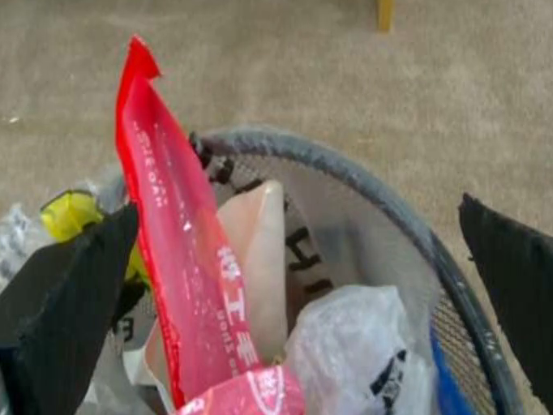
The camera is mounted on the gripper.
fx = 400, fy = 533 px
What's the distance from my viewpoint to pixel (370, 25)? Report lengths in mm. 884 mm
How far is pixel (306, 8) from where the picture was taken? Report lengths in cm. 94.5 cm
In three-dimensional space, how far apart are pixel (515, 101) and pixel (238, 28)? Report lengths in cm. 59.3 cm
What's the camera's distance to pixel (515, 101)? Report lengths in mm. 722 mm
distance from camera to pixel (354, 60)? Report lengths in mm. 832 mm
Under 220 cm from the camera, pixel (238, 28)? yes
